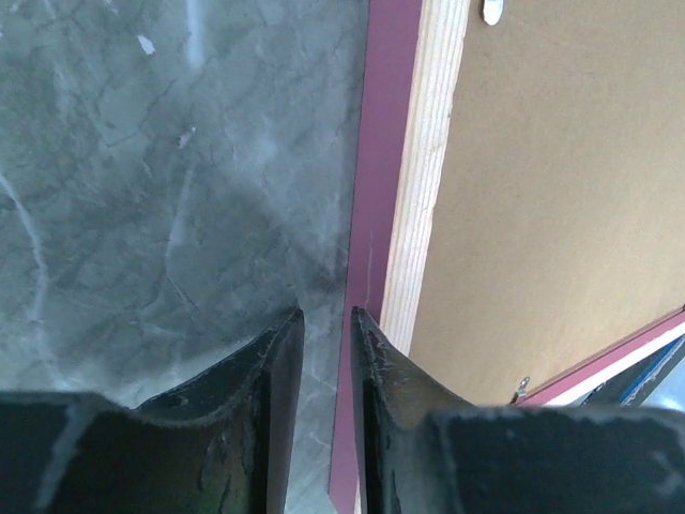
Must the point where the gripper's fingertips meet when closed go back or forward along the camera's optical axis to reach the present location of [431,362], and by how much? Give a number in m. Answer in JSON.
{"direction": "forward", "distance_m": 0.045}

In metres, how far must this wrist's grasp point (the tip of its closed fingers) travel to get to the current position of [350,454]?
0.07

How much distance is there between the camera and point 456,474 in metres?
0.03

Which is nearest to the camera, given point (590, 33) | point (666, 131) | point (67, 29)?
point (67, 29)

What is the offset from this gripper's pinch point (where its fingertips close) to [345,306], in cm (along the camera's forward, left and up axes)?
(1.2, -0.7, 0.1)

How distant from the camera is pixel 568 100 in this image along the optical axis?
0.17m

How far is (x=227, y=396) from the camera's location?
7.7cm

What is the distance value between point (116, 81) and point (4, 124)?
22mm

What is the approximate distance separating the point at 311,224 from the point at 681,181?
0.736 feet

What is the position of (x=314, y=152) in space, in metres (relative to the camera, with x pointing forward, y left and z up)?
(0.128, 0.008, 0.029)

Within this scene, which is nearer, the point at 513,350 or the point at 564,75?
the point at 564,75

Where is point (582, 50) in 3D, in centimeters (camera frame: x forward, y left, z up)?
(15.9, -8.3, 7.1)

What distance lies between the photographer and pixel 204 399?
75mm

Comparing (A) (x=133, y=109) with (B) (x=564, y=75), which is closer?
(A) (x=133, y=109)

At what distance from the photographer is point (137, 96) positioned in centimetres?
9.9

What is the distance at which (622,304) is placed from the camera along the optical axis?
0.28 m

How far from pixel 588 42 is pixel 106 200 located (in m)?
0.16

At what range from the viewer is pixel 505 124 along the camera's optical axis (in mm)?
155

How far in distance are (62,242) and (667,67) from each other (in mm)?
230

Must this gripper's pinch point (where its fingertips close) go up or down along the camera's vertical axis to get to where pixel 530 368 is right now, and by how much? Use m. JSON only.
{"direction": "down", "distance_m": 0.042}

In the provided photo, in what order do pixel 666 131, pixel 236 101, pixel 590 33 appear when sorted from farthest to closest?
pixel 666 131
pixel 590 33
pixel 236 101

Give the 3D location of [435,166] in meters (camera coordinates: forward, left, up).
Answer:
(0.129, -0.026, 0.025)

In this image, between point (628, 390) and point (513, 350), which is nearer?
point (513, 350)

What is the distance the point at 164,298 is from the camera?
0.12 m

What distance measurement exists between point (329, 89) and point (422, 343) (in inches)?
4.17

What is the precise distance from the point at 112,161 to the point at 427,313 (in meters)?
0.12

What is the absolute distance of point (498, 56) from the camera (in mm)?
139
